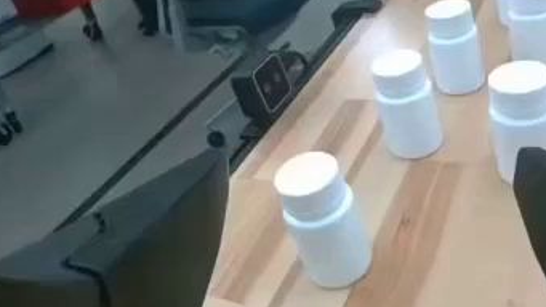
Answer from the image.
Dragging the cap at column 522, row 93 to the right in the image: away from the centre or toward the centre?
away from the centre
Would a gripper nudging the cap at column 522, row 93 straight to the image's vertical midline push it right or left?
left
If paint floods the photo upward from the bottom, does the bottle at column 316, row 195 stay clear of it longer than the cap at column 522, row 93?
no
